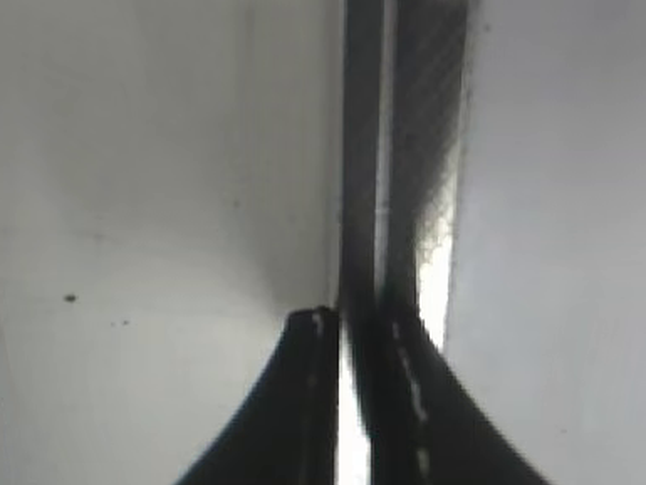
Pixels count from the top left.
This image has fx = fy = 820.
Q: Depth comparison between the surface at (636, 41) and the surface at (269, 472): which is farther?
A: surface at (636, 41)
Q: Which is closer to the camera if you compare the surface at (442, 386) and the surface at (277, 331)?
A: surface at (442, 386)
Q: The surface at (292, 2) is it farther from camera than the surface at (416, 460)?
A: Yes.
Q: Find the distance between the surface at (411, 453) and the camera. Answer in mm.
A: 85
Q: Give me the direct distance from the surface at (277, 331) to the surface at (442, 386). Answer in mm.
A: 38
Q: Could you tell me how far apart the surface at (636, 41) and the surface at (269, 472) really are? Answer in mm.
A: 71
